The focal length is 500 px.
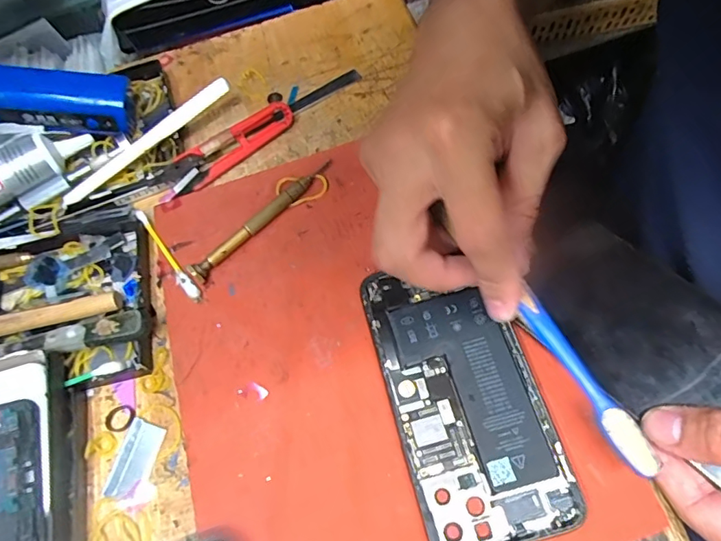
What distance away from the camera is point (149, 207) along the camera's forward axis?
0.323 metres

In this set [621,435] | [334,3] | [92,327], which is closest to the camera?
[621,435]

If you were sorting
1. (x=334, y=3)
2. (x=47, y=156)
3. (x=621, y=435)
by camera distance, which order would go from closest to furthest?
(x=621, y=435)
(x=47, y=156)
(x=334, y=3)

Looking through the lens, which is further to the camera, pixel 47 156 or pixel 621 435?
pixel 47 156

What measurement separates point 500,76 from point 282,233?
0.152 meters

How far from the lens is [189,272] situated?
282 millimetres

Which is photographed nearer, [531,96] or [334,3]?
[531,96]

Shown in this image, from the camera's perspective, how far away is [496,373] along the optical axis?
0.246 m

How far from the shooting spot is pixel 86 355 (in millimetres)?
273

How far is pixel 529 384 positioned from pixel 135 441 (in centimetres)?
20.3

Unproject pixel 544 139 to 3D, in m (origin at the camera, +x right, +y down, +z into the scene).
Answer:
(0.083, -0.059, 0.222)

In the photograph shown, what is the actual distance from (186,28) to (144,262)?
21.3 cm

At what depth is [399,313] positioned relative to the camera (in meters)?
0.264

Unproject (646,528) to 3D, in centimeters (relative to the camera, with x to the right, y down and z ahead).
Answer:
(12.4, 11.2, 21.5)

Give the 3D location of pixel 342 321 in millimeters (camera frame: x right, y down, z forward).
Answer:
(-10, 28, 272)

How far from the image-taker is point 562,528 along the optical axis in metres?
0.215

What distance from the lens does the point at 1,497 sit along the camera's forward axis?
22.3 centimetres

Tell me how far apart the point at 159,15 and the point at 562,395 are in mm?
390

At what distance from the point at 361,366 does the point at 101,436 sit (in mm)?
142

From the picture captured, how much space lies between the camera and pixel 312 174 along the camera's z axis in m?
0.311

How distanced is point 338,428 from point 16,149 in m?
0.263

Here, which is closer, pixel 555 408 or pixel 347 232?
pixel 555 408

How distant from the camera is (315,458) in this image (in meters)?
0.244
